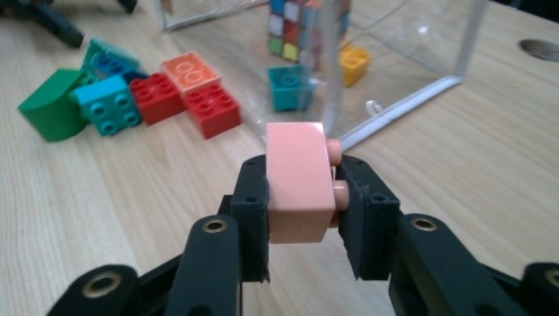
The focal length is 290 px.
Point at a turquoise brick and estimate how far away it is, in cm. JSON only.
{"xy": [103, 98], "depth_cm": 19.4}
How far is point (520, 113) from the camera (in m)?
0.24
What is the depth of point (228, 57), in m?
0.29
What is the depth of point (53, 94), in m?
0.19
